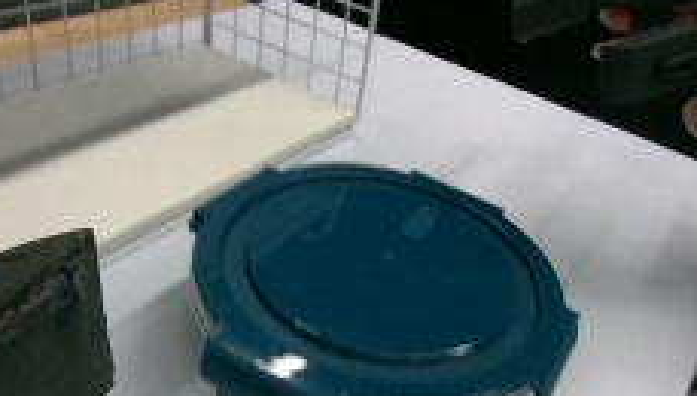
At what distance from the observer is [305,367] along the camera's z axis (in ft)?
0.685

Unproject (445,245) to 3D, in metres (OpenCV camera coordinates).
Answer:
(0.041, 0.020, 0.275)

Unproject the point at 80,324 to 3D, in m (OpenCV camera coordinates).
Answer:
(-0.033, 0.016, 0.082)

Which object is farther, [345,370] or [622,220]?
[622,220]

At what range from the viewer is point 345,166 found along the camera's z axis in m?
0.315

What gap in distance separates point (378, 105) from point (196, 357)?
1.013 feet

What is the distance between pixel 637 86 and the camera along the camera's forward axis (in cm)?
24.3

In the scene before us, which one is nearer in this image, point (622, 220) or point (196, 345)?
point (196, 345)

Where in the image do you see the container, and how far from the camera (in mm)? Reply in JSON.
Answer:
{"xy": [385, 312], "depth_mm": 234}

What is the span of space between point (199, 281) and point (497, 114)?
0.394 m

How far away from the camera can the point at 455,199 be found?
1.001ft

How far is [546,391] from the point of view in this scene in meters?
0.222

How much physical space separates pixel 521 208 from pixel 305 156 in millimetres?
150

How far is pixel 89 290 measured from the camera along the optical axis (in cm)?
8.4

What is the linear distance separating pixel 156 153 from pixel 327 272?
7.87 inches

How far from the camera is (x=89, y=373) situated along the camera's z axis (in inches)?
3.29

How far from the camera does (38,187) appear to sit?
0.359 meters

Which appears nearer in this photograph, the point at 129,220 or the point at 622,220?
the point at 129,220
